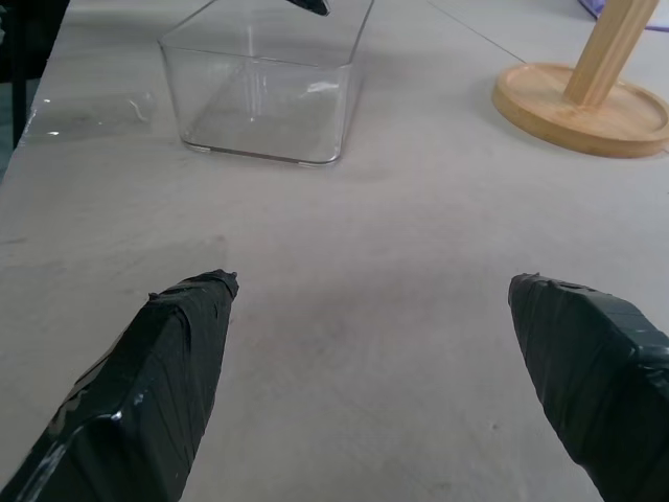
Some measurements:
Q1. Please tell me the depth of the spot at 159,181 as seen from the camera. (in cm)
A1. I'd estimate 20.7 centimetres.

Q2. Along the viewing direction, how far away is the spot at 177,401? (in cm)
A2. 6.7 centimetres or so.

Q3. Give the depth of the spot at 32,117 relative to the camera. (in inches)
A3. Its depth is about 9.5 inches.

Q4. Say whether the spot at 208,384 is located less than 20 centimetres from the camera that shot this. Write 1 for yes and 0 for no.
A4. 1

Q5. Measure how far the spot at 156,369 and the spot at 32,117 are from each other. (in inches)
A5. Close to 10.0 inches.

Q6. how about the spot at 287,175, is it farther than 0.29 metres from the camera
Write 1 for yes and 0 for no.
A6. 0

